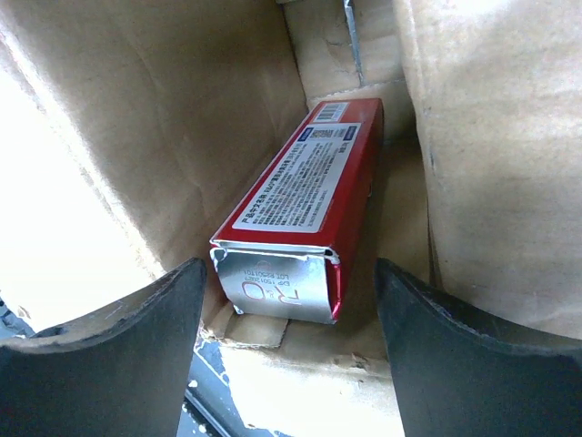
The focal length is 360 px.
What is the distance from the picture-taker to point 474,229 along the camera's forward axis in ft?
0.335

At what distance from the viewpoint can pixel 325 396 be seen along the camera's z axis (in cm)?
14.8

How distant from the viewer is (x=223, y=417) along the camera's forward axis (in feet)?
1.063

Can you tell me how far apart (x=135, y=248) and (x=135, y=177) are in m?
0.027

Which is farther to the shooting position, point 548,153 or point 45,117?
point 45,117

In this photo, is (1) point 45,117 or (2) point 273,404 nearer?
(1) point 45,117

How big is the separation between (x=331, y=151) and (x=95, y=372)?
15.8 cm

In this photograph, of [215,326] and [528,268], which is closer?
[528,268]

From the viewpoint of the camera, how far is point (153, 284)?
4.44 inches

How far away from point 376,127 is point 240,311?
152mm

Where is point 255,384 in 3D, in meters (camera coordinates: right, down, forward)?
(-0.017, 0.073, 0.159)

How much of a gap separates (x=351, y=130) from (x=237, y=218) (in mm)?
104

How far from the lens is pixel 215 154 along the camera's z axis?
0.176 m

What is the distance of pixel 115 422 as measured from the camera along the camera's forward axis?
0.076 m

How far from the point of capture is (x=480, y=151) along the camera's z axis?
0.304ft

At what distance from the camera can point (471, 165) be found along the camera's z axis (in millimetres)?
95

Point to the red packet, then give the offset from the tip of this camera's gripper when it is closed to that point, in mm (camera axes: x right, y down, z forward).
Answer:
(306, 182), offset (7, -38, 21)

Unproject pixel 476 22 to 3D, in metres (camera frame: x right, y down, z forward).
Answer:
(0.042, -0.046, 0.081)
